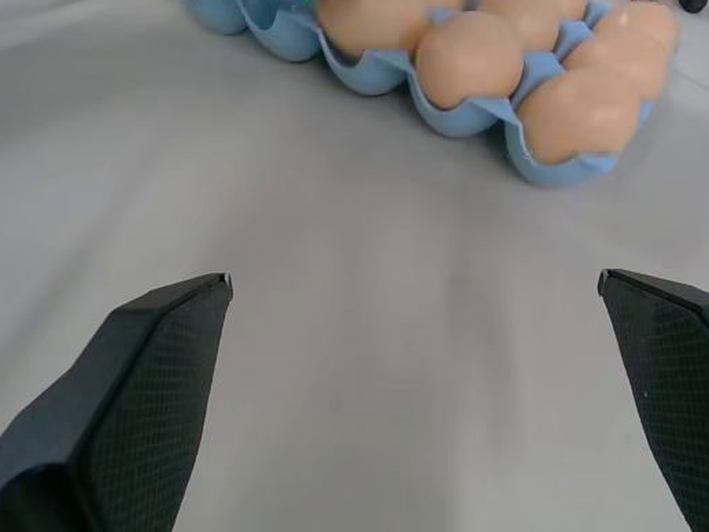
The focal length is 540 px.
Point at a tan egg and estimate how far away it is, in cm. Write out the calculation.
Position in the image: (471, 55)
Endpoints: (417, 69), (522, 46)
Size in the image = √((522 − 417)² + (69 − 46)²) = 107 px
Actual size ≈ 4.4 cm
Depth = focal length × actual size / size in the image = 540 × 4.4 / 107 = 22.2 cm
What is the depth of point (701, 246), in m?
0.217
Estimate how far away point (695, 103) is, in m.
0.304
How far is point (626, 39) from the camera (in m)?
0.243
